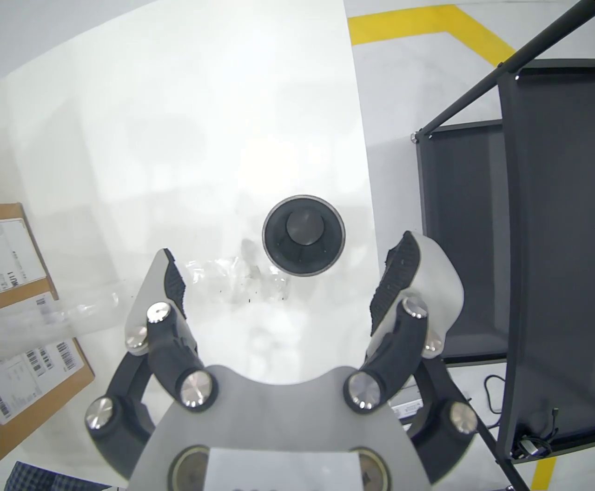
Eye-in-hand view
Input: As seen in the photo, which lies farther from the camera: point (522, 165) or the black round cap at (304, 242)?
Output: Point (522, 165).
Input: How far is point (464, 375) from where the picture was taken?
Output: 809 millimeters.
Input: Measure the straight-line distance from the black round cap at (304, 242) to point (176, 42).
Output: 224 millimeters.
Input: How far does point (268, 9) lie from the point of view of this shot?
Output: 181 millimeters.
